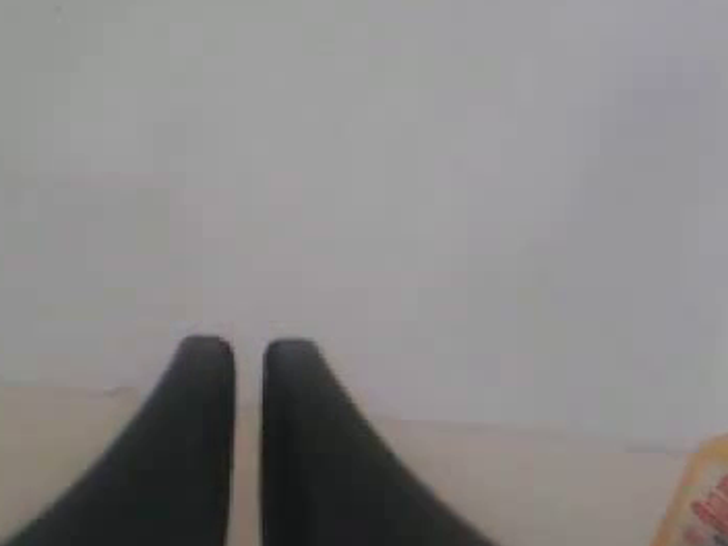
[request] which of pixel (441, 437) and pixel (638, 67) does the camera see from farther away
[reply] pixel (441, 437)
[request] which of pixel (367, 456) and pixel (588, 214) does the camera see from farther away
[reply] pixel (588, 214)
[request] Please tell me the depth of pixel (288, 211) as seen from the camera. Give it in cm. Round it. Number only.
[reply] 64
